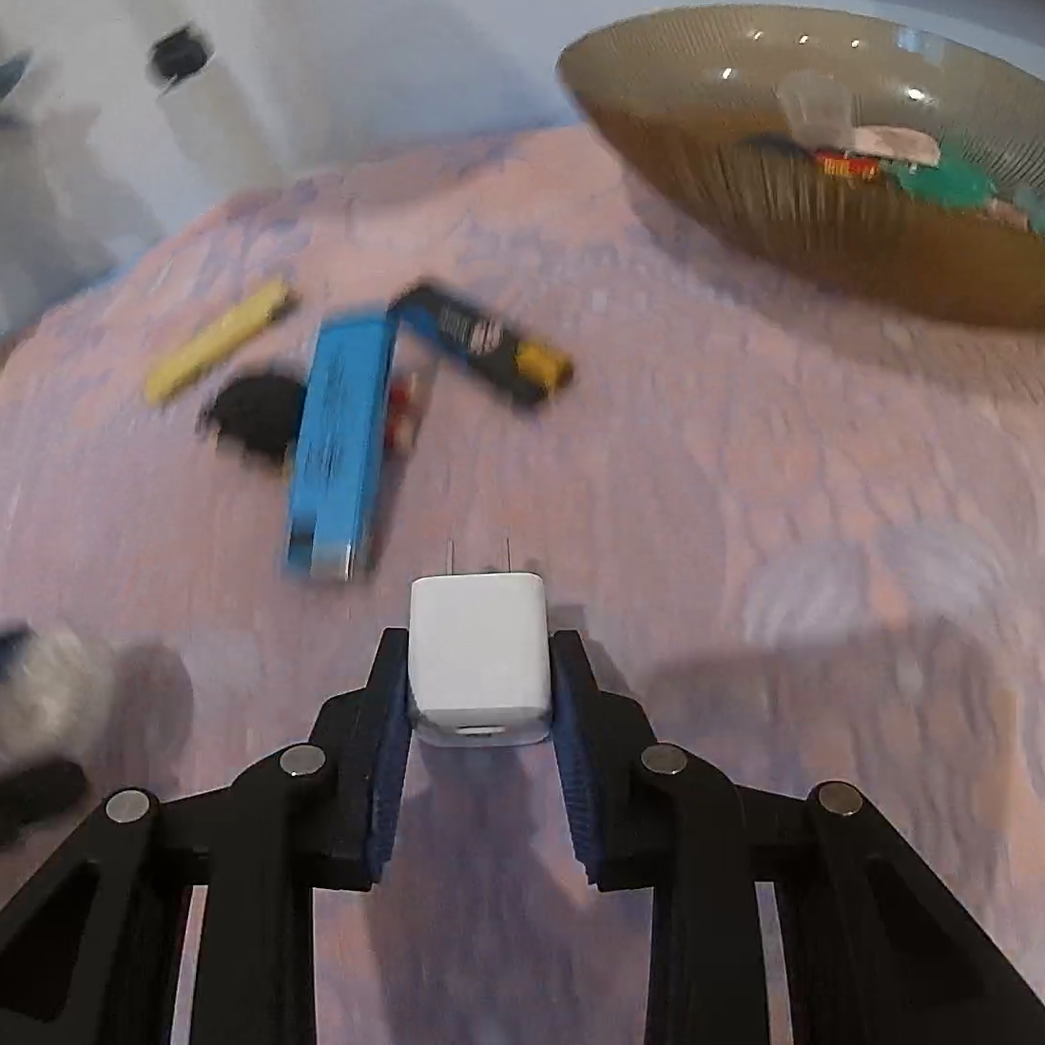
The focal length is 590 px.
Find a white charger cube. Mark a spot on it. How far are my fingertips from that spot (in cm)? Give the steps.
Where the fingertips would meet: at (478, 656), depth ~ 12.9 cm
White charger cube: at (479, 658), depth ~ 10.4 cm
Ahead = object depth - fingertip depth = 10.4 - 12.9 = -2.5 cm
Right of the fingertips ~ 0.0 cm
Down from the fingertips ~ -0.7 cm
Distance = sqrt(ahead**2 + right**2 + down**2) = sqrt((-2.5)**2 + 0.0**2 + (-0.7)**2) = 2.6 cm
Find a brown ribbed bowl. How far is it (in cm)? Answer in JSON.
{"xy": [675, 87], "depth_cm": 21.7}
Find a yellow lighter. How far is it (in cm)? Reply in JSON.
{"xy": [274, 298], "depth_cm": 23.5}
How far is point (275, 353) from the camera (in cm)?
22.8
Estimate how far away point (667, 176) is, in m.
0.143
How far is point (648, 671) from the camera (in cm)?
11.9
